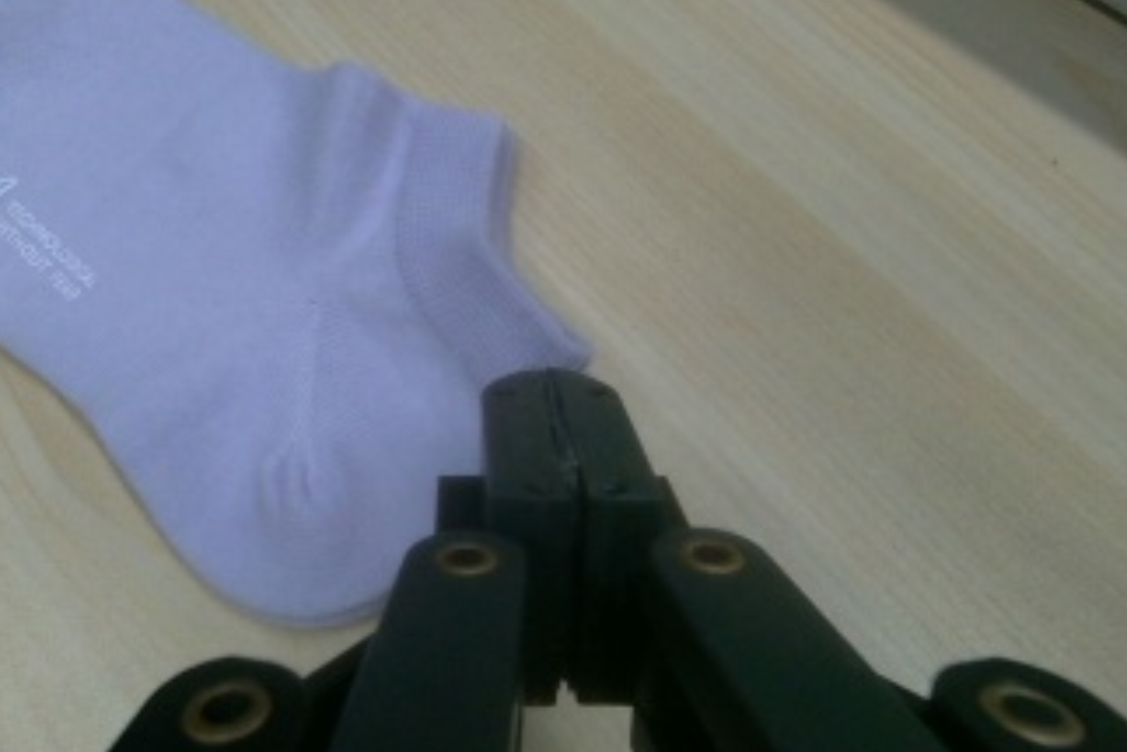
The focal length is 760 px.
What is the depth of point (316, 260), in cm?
14.7
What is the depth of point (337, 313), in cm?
14.2
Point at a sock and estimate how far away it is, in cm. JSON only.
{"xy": [201, 218], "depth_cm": 15.2}
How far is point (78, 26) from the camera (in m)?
0.17
